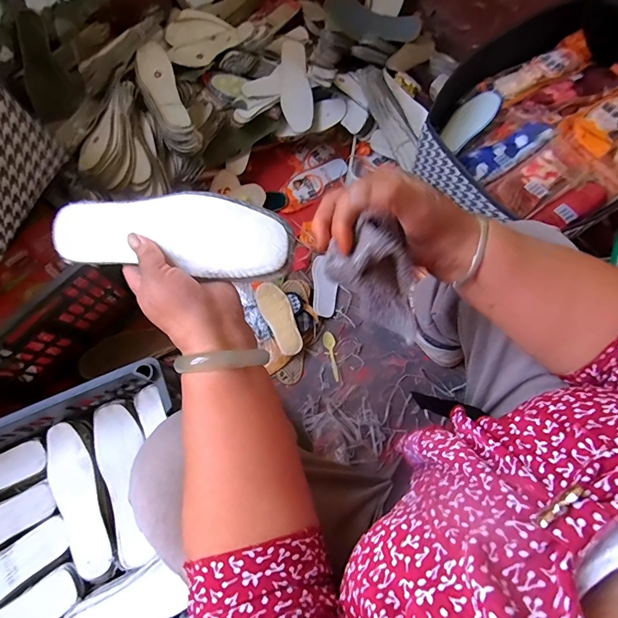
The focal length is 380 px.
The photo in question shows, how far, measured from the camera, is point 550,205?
62.3 centimetres

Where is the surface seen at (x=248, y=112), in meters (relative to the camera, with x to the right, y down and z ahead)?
(-0.136, -0.440, 0.848)

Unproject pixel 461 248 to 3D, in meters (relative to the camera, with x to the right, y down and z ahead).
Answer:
(0.121, -0.048, 0.301)

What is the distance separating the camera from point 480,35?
1001mm

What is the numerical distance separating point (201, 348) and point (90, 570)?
0.488m

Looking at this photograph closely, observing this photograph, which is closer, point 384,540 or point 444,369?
point 384,540

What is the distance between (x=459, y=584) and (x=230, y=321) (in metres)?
0.226

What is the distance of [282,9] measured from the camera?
3.426ft

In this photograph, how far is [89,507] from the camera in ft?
1.860

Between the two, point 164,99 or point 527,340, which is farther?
point 164,99

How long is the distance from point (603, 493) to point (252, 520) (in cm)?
20.1

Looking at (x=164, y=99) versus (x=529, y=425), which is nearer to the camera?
(x=529, y=425)

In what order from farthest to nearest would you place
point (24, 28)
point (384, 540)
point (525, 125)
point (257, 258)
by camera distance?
point (24, 28)
point (525, 125)
point (257, 258)
point (384, 540)

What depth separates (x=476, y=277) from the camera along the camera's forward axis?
313 mm

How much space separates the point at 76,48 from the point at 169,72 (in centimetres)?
25.0

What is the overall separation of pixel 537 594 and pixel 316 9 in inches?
51.61

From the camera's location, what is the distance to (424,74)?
39.66 inches

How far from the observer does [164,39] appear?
0.884m

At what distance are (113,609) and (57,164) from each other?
67.3 cm

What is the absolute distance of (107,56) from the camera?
762 mm

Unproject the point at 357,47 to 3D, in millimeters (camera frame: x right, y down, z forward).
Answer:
(109, -589, 853)

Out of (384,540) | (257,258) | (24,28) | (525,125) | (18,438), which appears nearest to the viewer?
(384,540)

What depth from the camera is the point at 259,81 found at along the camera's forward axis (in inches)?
34.81
